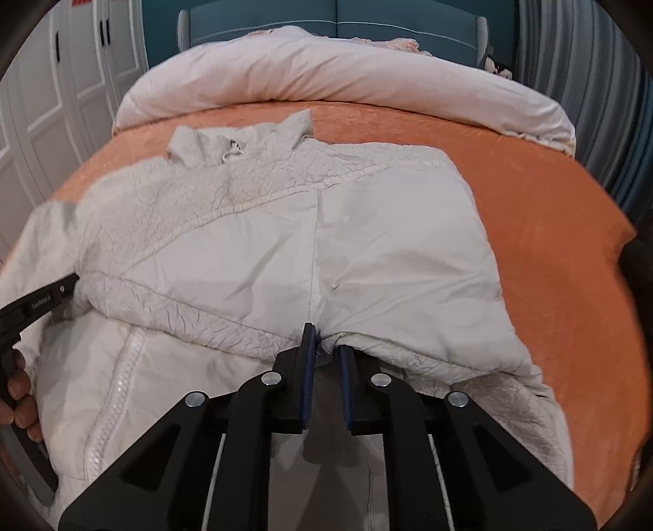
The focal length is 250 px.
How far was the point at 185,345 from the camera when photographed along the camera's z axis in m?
0.125

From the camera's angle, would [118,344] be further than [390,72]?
No

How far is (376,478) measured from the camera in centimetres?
8.2

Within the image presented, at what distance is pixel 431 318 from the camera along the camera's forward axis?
114 millimetres

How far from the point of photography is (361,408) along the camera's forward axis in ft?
0.226

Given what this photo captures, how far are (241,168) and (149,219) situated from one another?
0.314 feet

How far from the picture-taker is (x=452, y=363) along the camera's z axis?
0.340 ft

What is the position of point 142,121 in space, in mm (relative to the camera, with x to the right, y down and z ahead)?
(-636, -502, 579)

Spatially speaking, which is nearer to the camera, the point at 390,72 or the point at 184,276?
the point at 184,276

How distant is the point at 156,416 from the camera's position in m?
0.092

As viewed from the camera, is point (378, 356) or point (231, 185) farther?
point (231, 185)

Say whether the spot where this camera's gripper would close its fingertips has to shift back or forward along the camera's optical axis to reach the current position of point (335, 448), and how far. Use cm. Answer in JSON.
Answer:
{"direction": "back", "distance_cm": 3.6}

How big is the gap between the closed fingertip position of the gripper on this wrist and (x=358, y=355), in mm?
32

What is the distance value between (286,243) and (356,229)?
0.045m

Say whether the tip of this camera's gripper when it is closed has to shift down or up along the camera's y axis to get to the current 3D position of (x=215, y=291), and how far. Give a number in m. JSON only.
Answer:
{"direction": "up", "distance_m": 0.023}

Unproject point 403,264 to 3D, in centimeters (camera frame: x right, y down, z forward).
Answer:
(4.2, -0.1, 13.3)

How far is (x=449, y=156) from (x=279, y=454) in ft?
1.402

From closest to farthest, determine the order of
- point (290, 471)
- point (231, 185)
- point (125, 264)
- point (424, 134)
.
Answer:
point (290, 471), point (125, 264), point (231, 185), point (424, 134)

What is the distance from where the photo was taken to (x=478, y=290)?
0.404ft

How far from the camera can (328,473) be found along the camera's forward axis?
86 mm

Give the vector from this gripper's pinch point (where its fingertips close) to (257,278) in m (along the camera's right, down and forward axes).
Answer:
(-0.041, -0.030, 0.014)

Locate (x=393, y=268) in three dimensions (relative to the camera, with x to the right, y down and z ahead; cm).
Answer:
(3.7, 0.1, 13.3)

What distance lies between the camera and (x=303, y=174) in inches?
7.77

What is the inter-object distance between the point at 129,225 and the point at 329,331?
0.652 feet

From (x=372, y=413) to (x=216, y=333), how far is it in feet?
0.319

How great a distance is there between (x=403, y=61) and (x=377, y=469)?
2.385ft

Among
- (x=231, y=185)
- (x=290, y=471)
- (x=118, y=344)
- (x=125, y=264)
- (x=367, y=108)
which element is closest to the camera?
(x=290, y=471)
